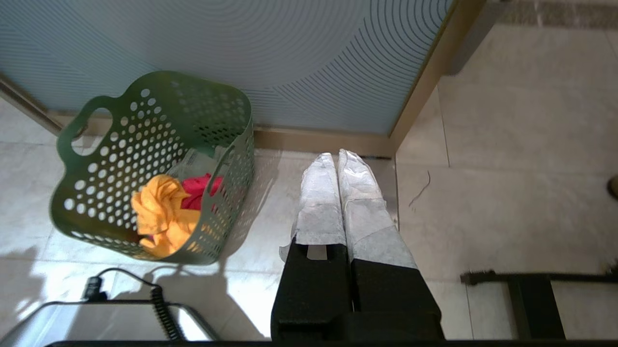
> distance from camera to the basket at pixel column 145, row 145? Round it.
Roughly 76 cm from the viewpoint.
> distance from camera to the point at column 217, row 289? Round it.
Roughly 80 cm from the viewpoint.
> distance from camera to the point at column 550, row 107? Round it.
Roughly 109 cm from the viewpoint.
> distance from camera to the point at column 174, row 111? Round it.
Roughly 81 cm from the viewpoint.
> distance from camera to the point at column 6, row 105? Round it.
Roughly 101 cm from the viewpoint.
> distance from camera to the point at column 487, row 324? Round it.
Roughly 80 cm from the viewpoint.
